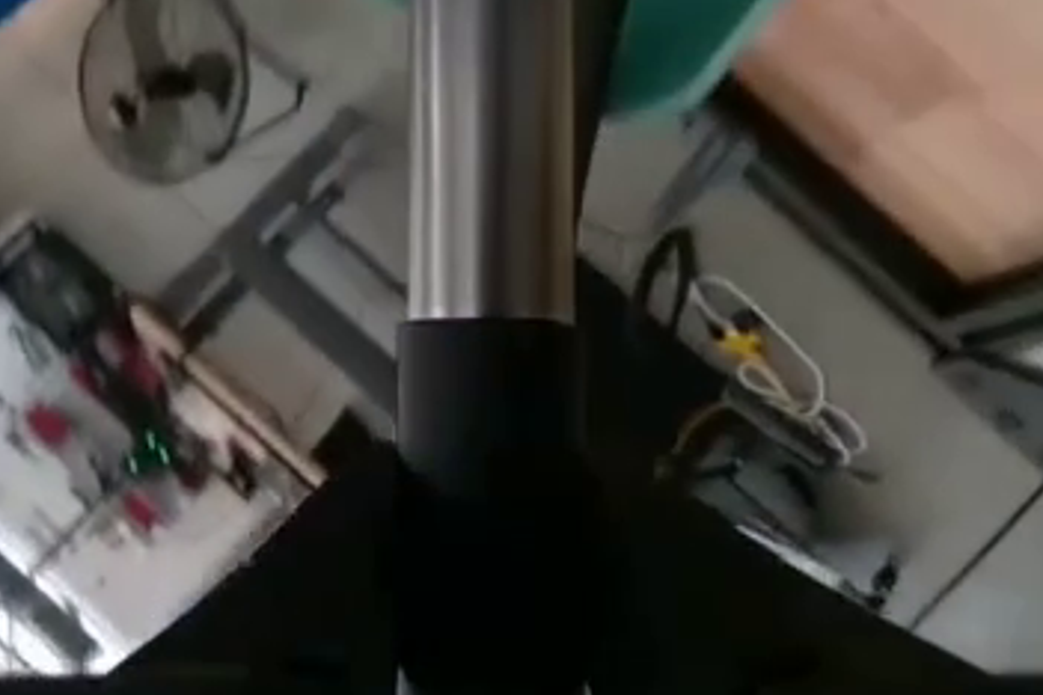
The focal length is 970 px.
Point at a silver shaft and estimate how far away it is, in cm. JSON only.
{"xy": [494, 256], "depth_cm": 9.5}
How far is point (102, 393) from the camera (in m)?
4.161
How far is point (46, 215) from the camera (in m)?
4.197
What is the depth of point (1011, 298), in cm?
30.9
